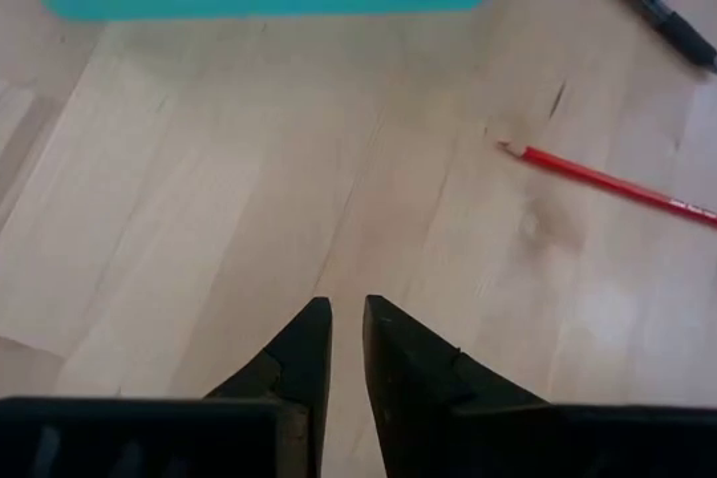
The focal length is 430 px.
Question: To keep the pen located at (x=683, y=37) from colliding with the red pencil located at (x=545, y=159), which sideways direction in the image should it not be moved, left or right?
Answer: Left

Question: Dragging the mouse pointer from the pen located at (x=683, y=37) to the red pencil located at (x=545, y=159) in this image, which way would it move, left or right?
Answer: Left

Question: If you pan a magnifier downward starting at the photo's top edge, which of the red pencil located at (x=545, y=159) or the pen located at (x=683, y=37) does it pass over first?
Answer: The pen

